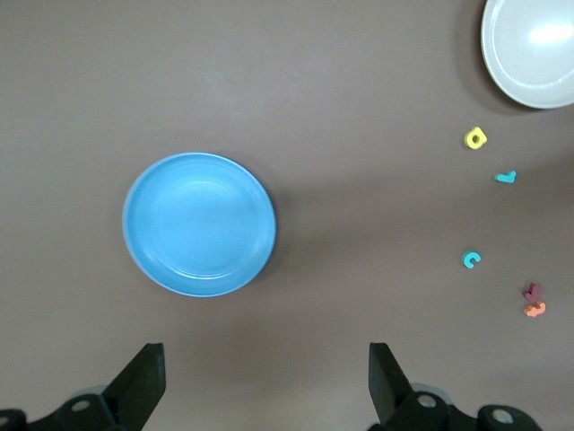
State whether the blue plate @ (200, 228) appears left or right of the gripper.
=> left
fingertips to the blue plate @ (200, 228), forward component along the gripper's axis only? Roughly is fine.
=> 0.32 m
